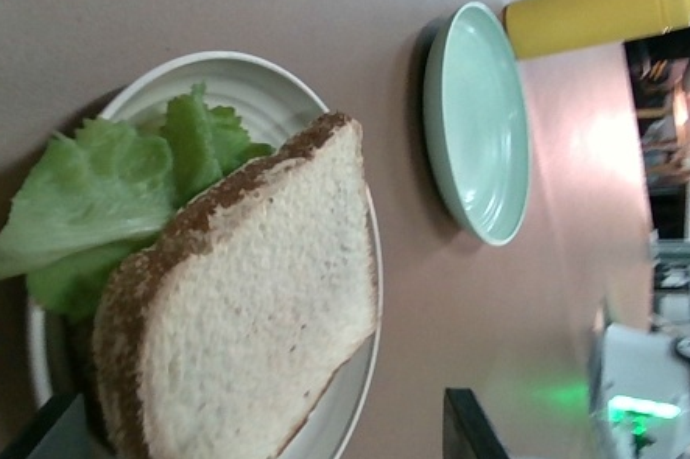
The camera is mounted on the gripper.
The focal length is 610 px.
Prompt: distance left right from fingers to the top slice? No need to be exact. Answer in a sentence.
Response: Compared with the fingertips, the top slice sits off to the side by 10 millimeters to the left.

Prompt: Would the top slice remain out ahead of the end effector after it moves 30 millimeters forward? Return a boolean.
Response: True

Prompt: Wrist camera view: which way, up or down, to aim the gripper at the top slice? Answer in a sentence.
Response: In this camera frame, the fingers aim at the top slice once they move up.

